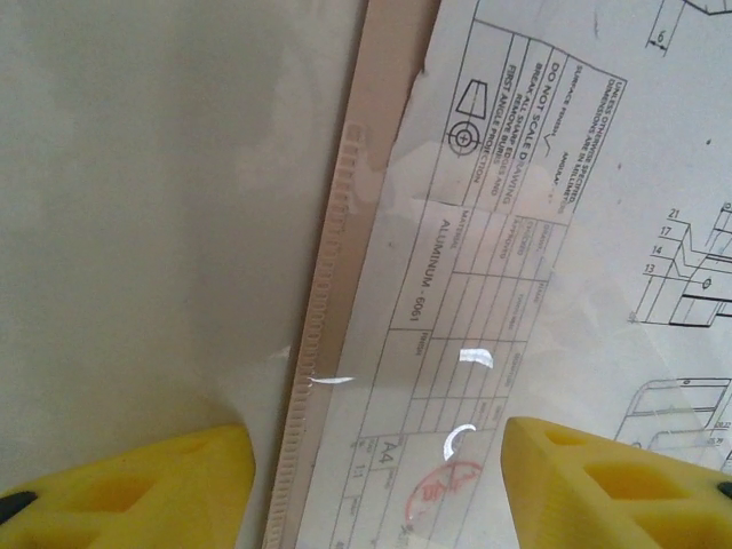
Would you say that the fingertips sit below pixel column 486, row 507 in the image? no
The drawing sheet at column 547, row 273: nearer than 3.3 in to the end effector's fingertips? yes
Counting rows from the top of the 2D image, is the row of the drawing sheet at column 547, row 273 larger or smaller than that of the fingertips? smaller
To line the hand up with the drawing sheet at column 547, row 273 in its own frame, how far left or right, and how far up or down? 1.5 in to the right, then 1.1 in up
